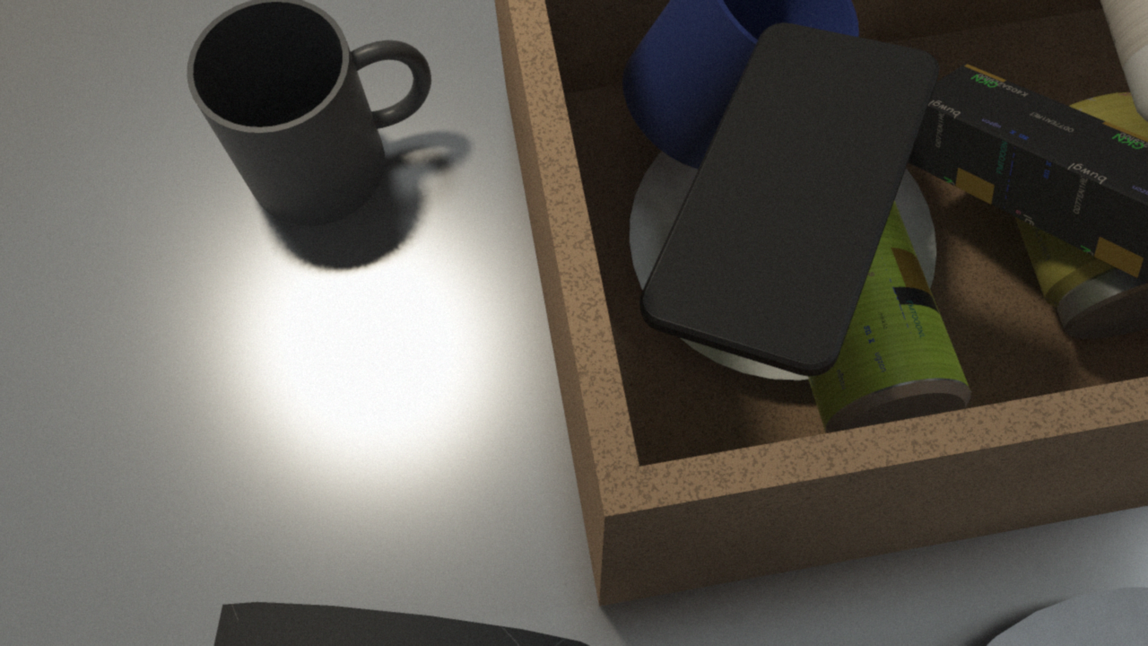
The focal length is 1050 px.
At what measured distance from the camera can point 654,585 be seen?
0.47 m

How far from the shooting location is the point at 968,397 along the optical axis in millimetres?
468

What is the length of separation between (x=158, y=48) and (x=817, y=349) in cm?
46.2

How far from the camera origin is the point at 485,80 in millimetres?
618

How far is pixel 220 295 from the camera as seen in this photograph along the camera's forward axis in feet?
1.87

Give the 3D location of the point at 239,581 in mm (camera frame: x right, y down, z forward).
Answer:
(-164, 126, 513)

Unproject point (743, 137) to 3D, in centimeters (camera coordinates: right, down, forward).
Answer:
(6.6, -7.2, 40.8)

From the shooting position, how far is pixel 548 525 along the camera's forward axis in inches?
20.51

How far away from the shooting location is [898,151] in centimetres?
39.5

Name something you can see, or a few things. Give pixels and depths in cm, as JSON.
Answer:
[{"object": "mug", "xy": [284, 82], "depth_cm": 58.2}]

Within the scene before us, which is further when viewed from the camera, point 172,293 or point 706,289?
point 172,293

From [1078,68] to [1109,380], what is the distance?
0.629 feet

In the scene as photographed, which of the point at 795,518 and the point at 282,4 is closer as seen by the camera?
the point at 795,518

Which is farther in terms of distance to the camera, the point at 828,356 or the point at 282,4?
the point at 282,4

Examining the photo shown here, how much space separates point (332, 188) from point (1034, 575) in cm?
40.3

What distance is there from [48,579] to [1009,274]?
0.52m

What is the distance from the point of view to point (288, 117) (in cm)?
60.5

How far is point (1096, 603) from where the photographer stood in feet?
1.58
